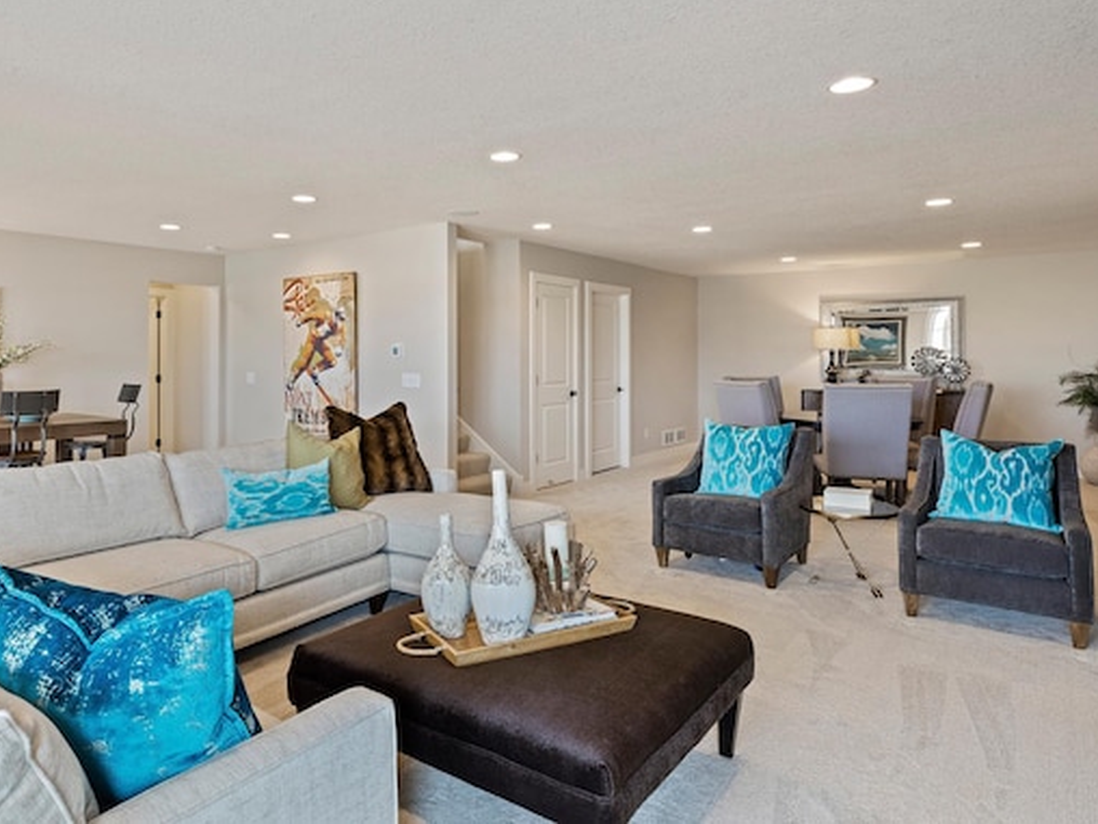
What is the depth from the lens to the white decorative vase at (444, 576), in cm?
220.3
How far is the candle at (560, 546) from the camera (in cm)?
244.5
